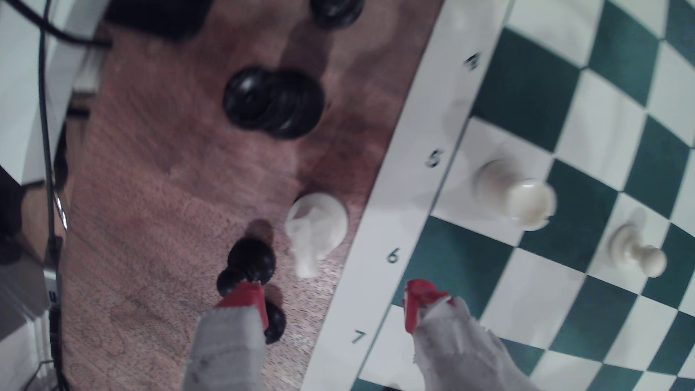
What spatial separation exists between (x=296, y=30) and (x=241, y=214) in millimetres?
71

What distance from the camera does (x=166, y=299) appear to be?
0.565 ft

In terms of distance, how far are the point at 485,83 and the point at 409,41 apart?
3.1 cm

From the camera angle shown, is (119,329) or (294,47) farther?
(119,329)

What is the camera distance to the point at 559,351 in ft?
0.558

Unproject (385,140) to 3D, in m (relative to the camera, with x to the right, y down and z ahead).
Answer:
(0.007, -0.022, 0.155)

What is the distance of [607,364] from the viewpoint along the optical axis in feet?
0.563

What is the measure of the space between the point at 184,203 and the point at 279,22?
0.257ft

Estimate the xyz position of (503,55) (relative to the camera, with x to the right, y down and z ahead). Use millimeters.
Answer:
(50, -53, 145)

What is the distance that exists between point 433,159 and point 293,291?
7.3 cm

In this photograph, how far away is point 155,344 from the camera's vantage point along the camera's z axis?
0.178 metres

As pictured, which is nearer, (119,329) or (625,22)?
(625,22)

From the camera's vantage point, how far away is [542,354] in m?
0.170

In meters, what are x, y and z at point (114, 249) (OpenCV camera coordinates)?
(-0.111, 0.020, 0.169)

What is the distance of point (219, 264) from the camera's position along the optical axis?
167mm

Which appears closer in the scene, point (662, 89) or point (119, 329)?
point (662, 89)

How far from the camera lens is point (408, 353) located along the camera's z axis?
171mm

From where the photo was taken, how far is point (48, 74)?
0.530 ft

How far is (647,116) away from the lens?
0.148 meters

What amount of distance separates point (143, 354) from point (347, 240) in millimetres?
119
